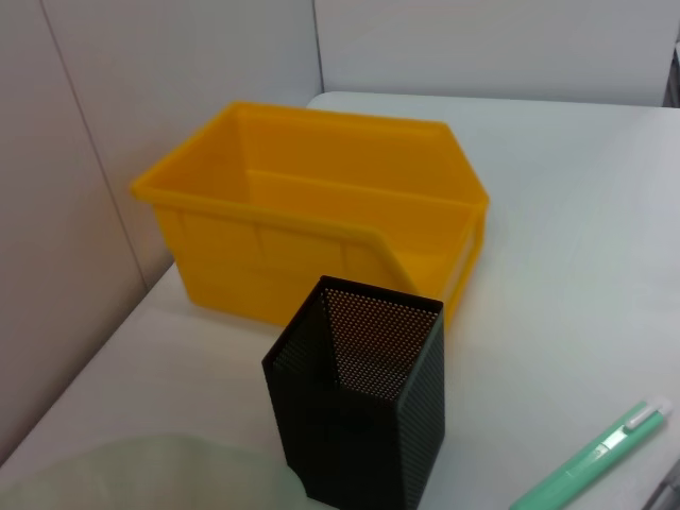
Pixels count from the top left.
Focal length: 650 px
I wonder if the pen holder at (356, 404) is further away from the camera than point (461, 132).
No.
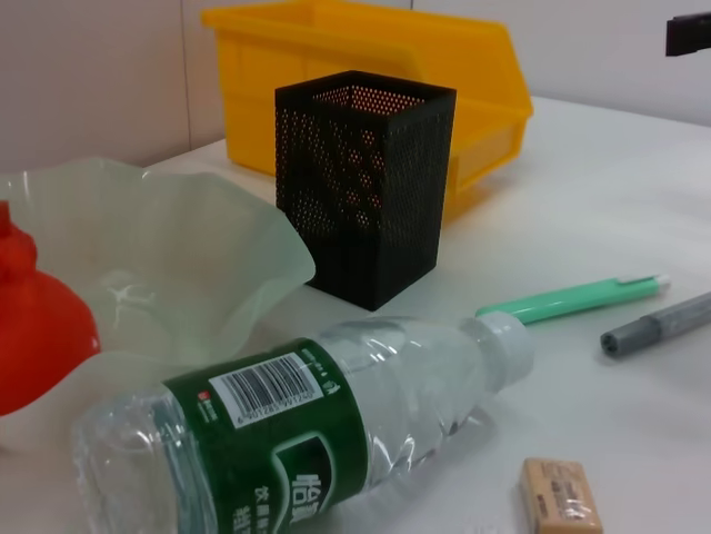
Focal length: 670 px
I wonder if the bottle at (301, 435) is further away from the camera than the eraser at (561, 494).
No.
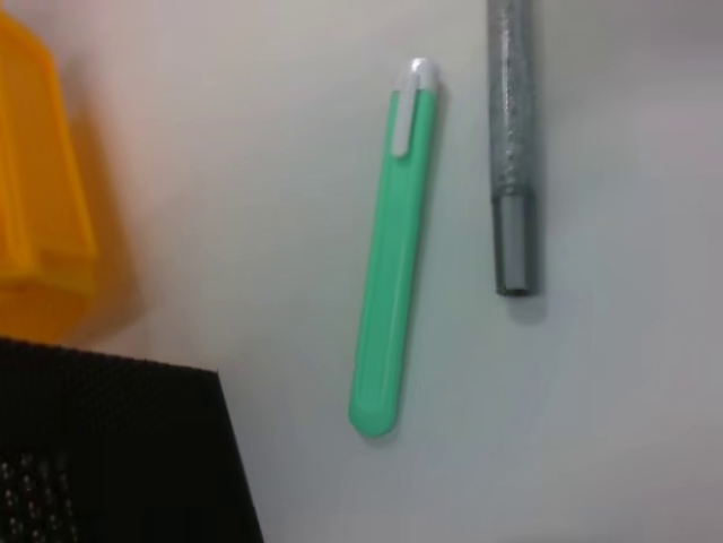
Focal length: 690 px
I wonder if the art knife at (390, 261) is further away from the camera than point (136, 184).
No.
